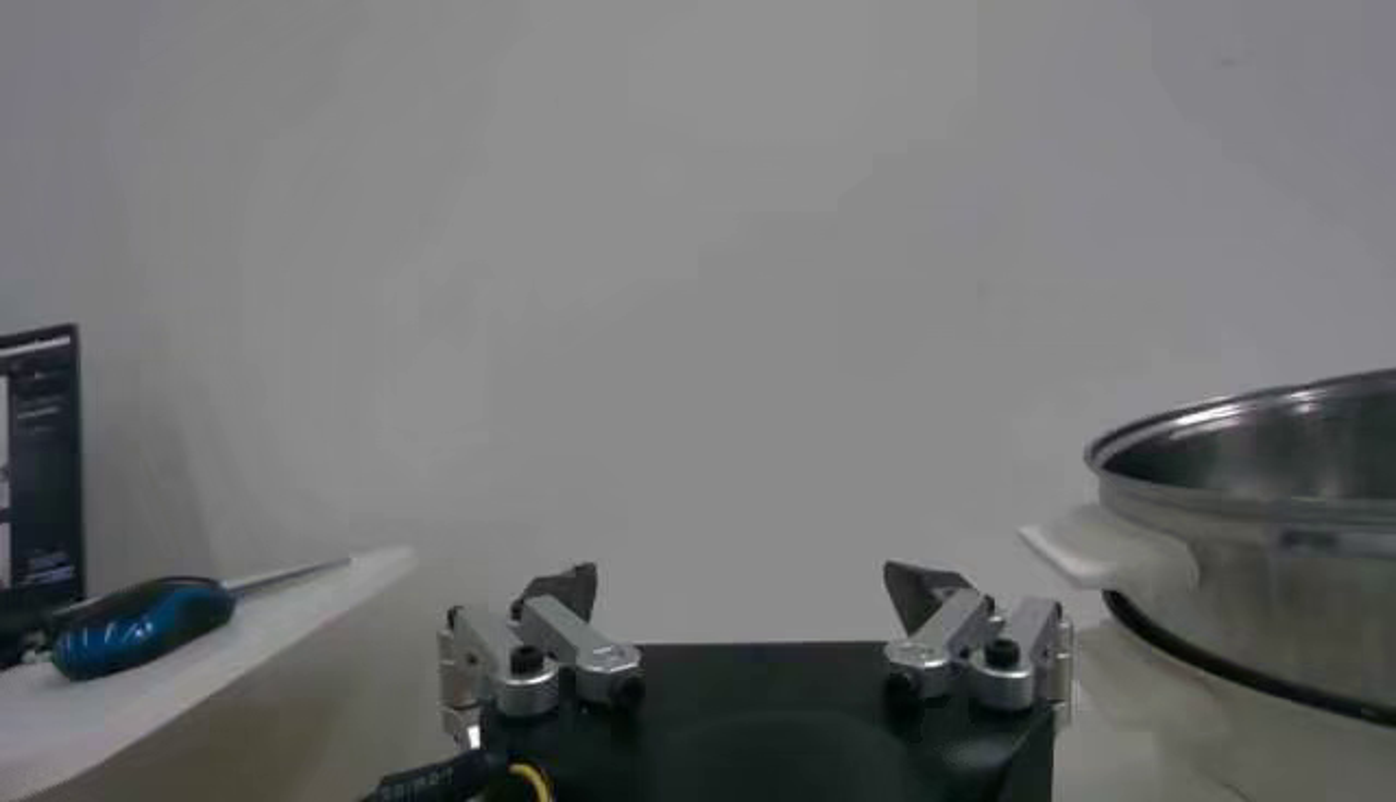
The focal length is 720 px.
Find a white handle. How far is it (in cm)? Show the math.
Pixel: (1113, 554)
Opposite edges: (1041, 525), (1184, 588)
Size in the image = √((1184 − 1041)² + (588 − 525)²) = 156 px
Actual size ≈ 6.9 cm
Distance = focal length × actual size ÷ size in the image = 720 × 6.9 ÷ 156 = 31.8 cm
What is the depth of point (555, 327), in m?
0.631
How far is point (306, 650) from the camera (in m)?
0.674
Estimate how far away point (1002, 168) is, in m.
0.591
